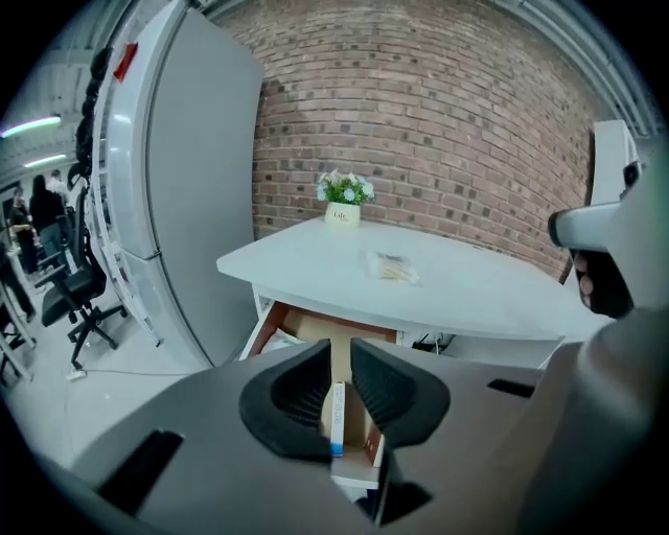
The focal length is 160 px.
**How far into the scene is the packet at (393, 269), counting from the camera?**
224 millimeters

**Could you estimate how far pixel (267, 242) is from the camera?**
318 millimeters

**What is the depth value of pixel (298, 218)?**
780 millimeters

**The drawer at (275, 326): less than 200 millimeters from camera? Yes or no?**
No

